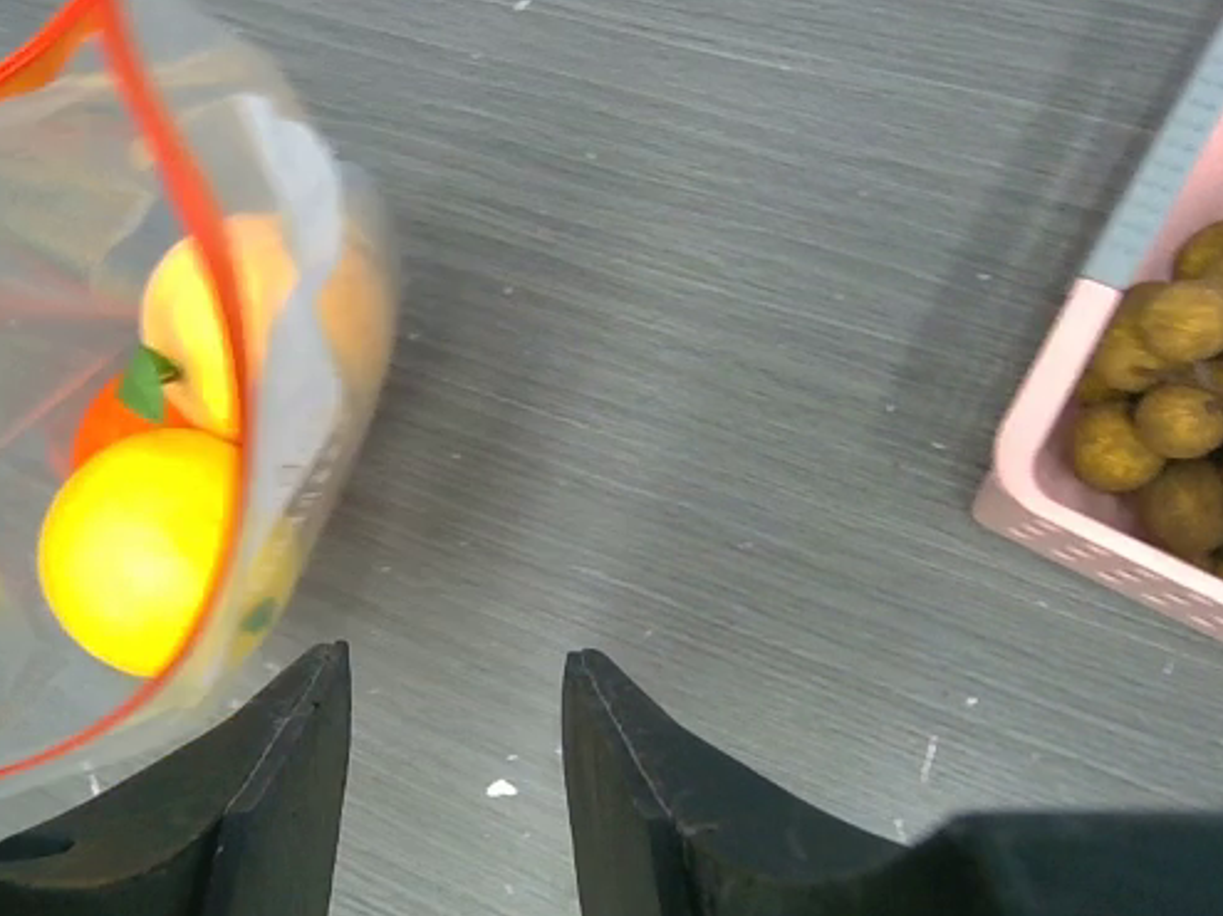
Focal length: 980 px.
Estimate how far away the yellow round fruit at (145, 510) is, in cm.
31.0
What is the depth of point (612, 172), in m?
0.386
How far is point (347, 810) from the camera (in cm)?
38.6
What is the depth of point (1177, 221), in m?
0.333
